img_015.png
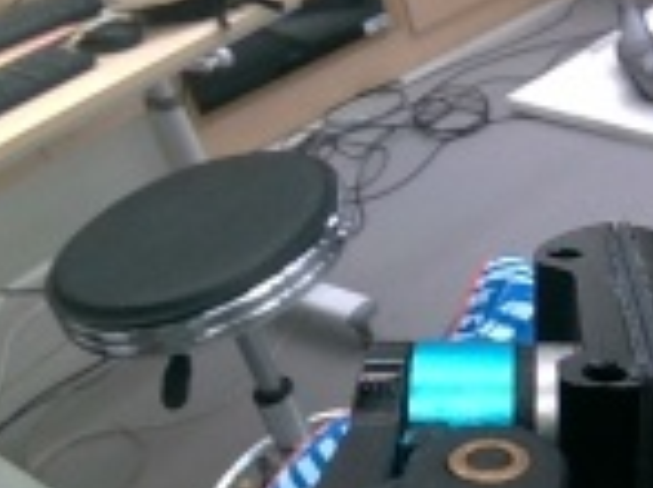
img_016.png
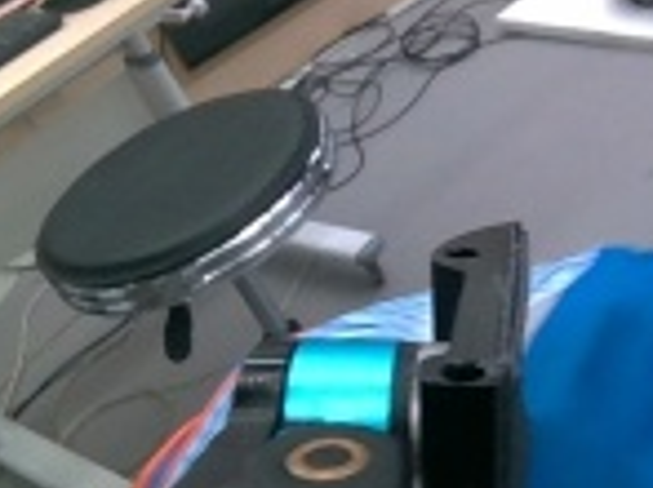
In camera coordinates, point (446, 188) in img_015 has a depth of 2.15m.
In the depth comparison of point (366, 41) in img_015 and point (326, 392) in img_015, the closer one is point (326, 392) in img_015.
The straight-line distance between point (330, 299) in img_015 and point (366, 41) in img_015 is 1.17m.
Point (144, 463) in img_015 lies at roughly 1.68m from the camera.
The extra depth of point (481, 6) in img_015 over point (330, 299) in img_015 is 1.08m.
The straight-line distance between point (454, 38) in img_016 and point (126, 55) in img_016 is 0.93m.
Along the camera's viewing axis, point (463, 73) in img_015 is 2.70m out.
